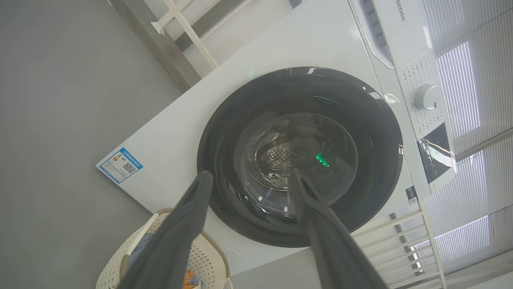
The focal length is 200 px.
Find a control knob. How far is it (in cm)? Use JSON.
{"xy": [426, 96], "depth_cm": 38.8}
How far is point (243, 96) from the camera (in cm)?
38.0
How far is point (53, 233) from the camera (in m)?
0.382
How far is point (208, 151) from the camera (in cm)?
43.3
